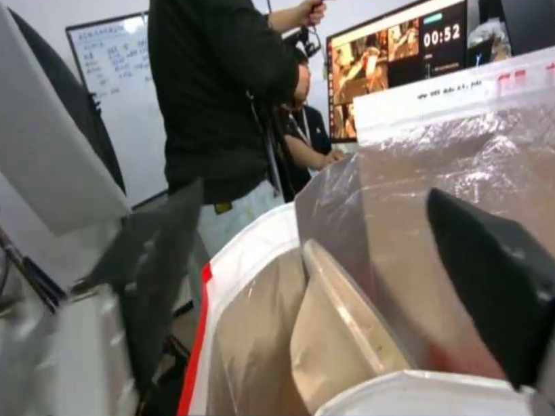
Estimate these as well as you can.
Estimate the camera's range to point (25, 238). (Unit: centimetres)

219.3 centimetres.

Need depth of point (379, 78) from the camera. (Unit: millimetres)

1372 millimetres.

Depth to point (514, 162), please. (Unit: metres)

0.278 metres.

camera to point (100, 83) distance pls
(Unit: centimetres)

217.1 centimetres.

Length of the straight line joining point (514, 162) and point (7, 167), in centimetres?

173.7 centimetres.

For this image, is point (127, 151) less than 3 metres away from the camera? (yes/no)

Yes.

